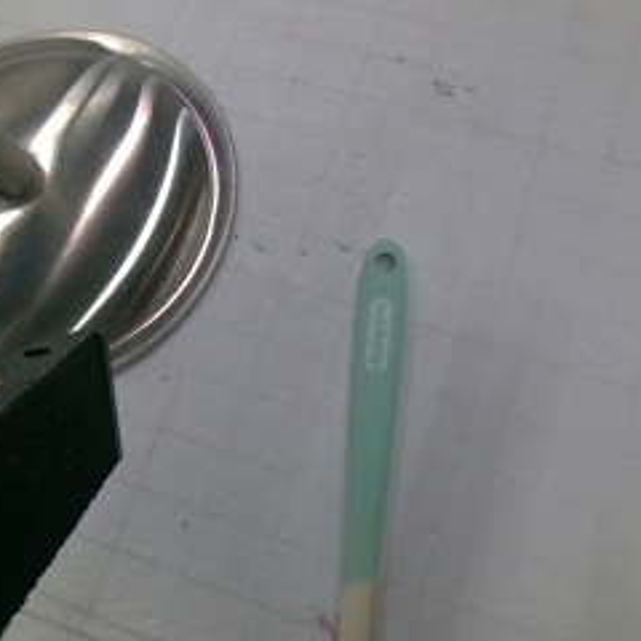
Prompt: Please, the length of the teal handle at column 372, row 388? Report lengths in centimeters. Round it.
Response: ~11 centimeters

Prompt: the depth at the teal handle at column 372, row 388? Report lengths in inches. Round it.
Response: ~7 inches

